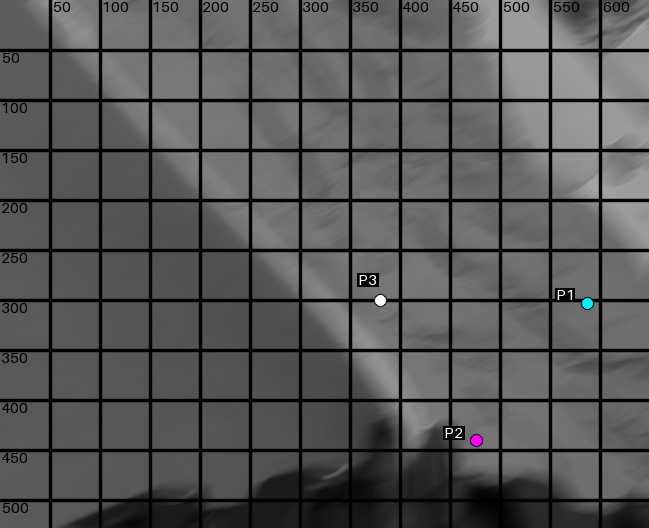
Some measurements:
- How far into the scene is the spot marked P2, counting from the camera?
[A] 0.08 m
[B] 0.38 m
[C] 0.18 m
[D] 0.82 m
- [D] 0.82 m
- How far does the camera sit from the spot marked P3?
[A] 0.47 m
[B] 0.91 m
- [B] 0.91 m
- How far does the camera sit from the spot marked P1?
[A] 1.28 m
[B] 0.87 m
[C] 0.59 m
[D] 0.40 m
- [A] 1.28 m
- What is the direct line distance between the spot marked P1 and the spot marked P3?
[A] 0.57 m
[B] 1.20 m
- [A] 0.57 m
